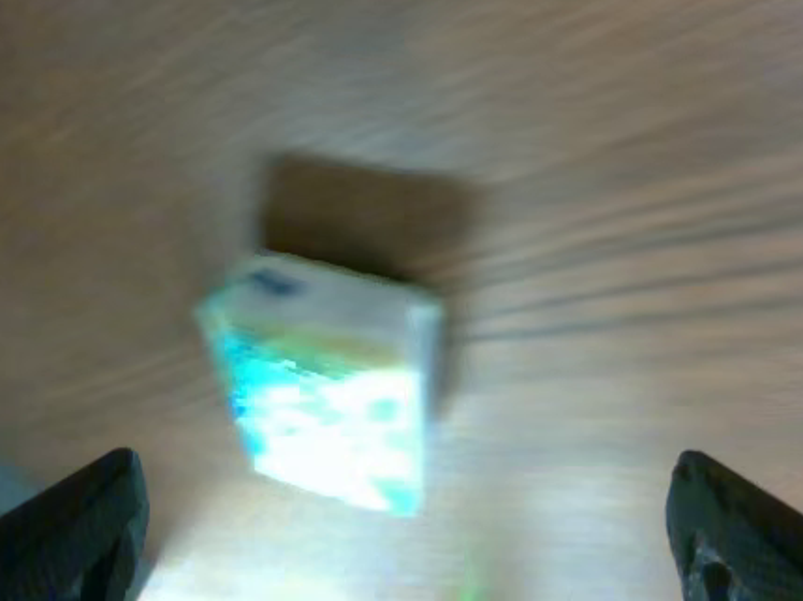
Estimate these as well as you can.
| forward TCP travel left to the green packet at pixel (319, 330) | 4.6 cm |
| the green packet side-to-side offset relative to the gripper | Left 1.8 cm |
